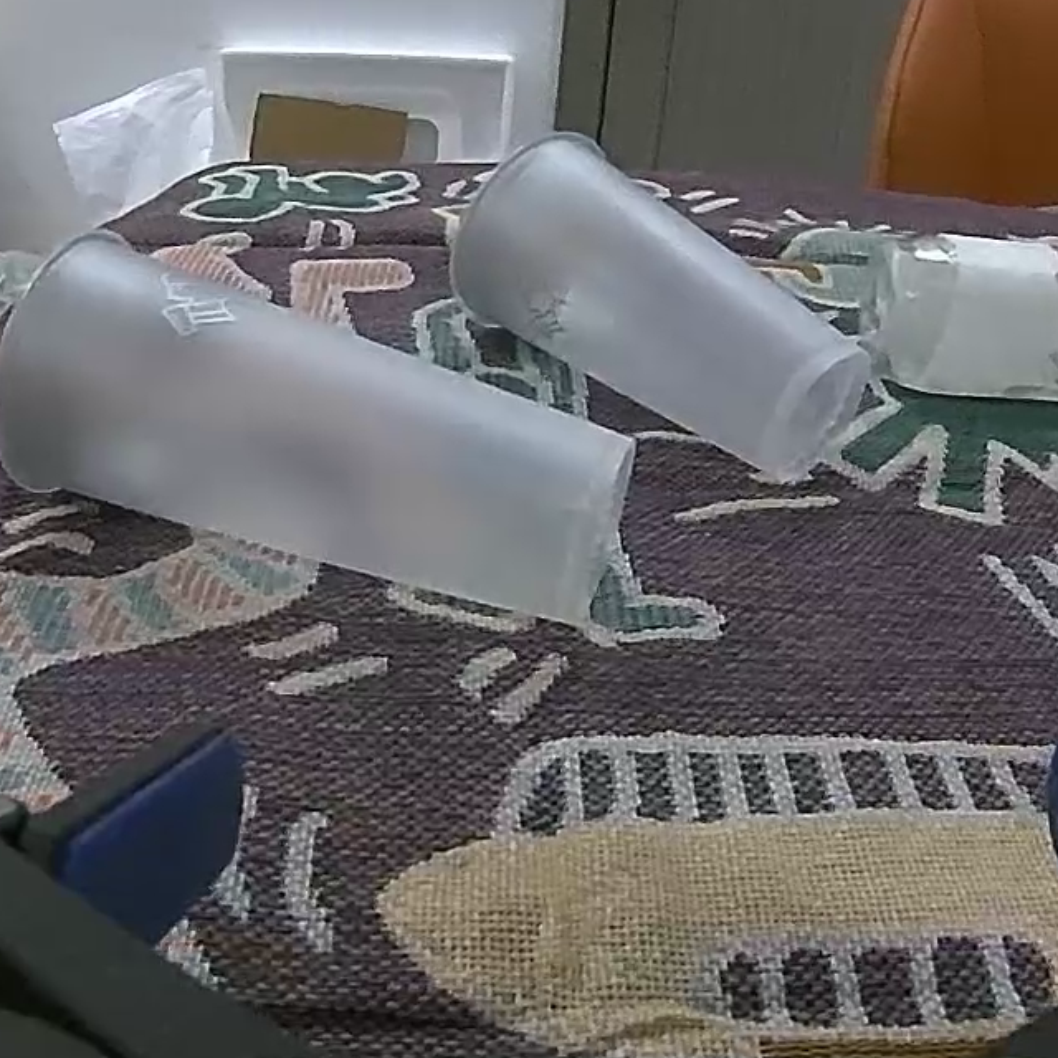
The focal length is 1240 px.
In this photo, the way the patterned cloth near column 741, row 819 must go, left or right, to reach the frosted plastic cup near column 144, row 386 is left.
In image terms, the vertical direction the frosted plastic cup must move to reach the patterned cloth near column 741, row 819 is down.
